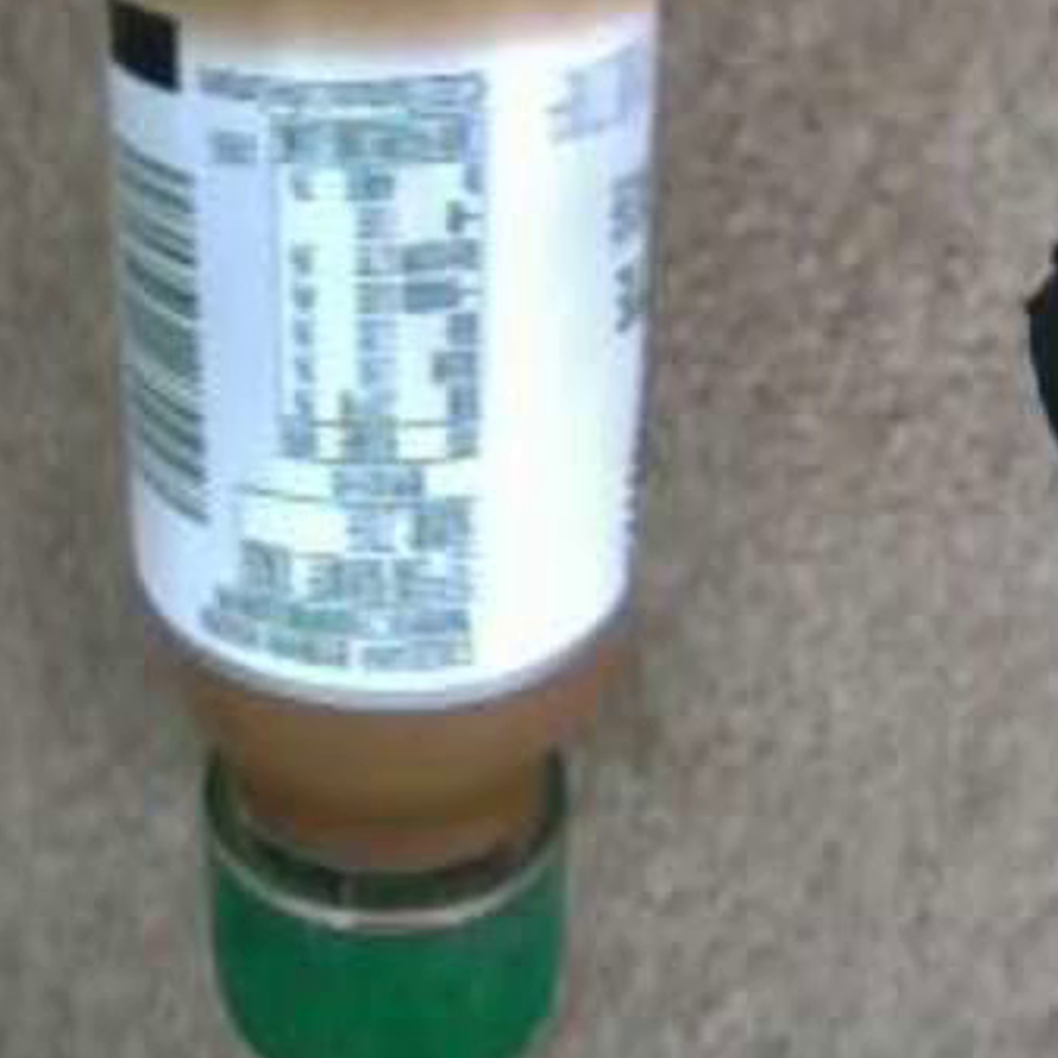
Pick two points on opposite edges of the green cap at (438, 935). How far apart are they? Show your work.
Physical size: about 3.6 cm
Edge pixels: (215, 935), (560, 935)
Size in pixels = 560 - 215 = 345 px
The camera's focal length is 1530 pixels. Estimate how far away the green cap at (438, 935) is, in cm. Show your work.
Distance = focal length * physical size / size in pixels = 1530 * 3.6 / 345 = 16.0 cm
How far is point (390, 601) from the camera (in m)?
0.135
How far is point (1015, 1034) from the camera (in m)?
0.210
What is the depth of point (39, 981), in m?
0.217
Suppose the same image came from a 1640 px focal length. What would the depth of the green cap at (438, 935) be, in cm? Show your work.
Distance = focal length * physical size / size in pixels = 1640 * 3.6 / 345 = 17.1 cm
